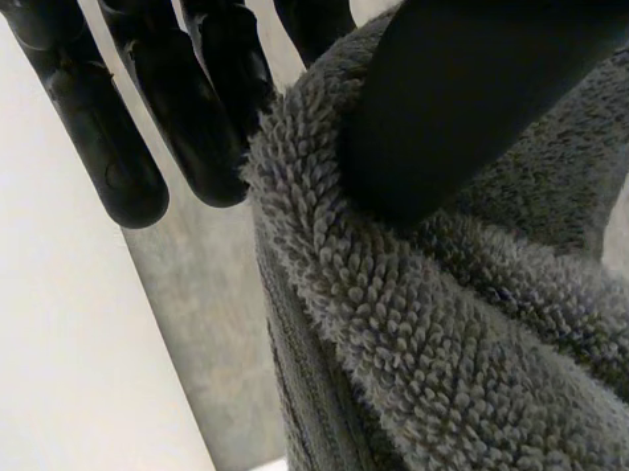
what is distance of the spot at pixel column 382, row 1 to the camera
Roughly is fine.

713 mm

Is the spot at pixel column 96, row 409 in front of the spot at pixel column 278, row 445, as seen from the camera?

yes

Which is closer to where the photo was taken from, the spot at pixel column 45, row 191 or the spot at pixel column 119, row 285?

the spot at pixel column 45, row 191

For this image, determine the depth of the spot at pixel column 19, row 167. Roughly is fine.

547 mm

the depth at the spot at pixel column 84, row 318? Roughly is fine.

571 mm

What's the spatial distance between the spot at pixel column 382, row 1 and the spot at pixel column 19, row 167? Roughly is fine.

515 mm

